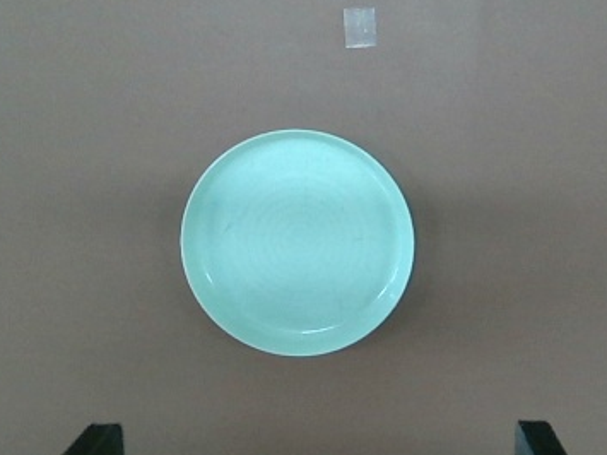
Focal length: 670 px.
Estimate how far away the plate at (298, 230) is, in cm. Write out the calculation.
True size ~ 18.3 cm
Edge pixels: (182, 242), (412, 242)
Size in the image = 412 - 182 = 230 px
Depth = focal length * true size / size in the image = 670 * 18.3 / 230 = 53.3 cm
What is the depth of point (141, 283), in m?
0.545
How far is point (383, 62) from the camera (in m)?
0.515
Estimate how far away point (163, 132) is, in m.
0.524
